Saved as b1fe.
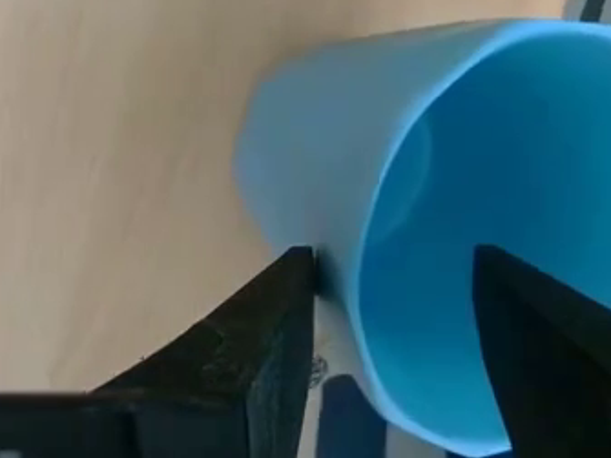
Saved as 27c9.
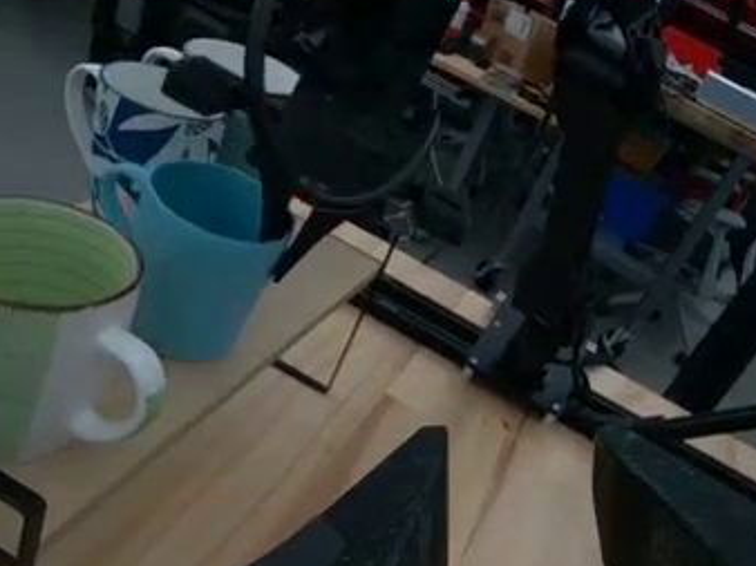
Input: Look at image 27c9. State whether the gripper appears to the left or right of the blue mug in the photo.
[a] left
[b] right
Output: b
